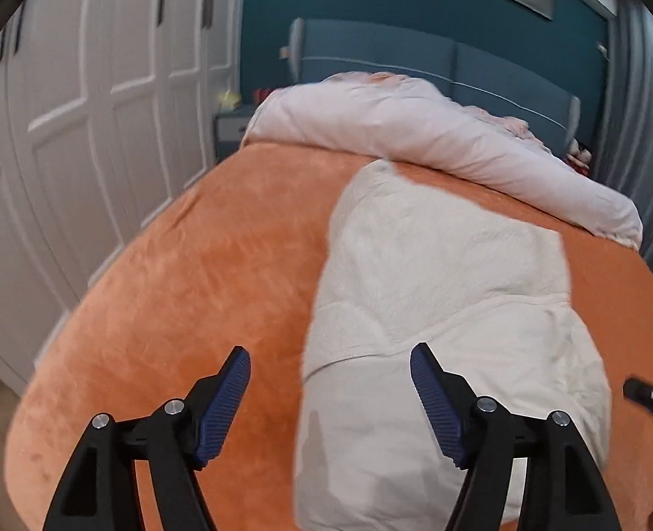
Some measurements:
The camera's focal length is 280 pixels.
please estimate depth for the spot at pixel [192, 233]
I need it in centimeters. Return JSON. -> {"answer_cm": 42.9}
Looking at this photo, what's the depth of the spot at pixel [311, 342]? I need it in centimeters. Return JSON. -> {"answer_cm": 22.2}
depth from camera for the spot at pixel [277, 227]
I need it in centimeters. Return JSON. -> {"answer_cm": 46.6}
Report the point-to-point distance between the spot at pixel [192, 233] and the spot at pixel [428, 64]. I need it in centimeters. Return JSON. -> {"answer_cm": 154.5}
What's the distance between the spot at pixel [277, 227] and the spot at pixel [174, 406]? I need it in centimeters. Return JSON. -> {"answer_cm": 41.4}
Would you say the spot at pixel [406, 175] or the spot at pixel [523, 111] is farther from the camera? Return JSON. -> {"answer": "spot at pixel [523, 111]"}
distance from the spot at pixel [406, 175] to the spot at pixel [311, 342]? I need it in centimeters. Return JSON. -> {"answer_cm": 63.5}
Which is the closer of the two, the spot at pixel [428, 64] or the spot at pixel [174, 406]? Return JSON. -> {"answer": "spot at pixel [174, 406]"}
